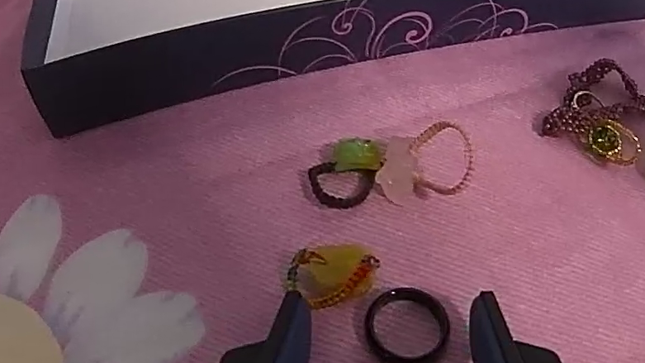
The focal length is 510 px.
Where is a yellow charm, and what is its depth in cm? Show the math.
Pixel: (333, 279)
Edges: (285, 282), (377, 270)
Size in the image = sqrt((377 - 285)^2 + (282 - 270)^2) = 93 px
Actual size: about 2.5 cm
Distance = focal length * actual size / size in the image = 510 * 2.5 / 93 = 13.7 cm
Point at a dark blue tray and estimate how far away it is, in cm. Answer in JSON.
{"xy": [234, 73], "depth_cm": 17.2}
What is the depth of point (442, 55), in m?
0.202
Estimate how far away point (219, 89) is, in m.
0.175
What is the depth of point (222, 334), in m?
0.123
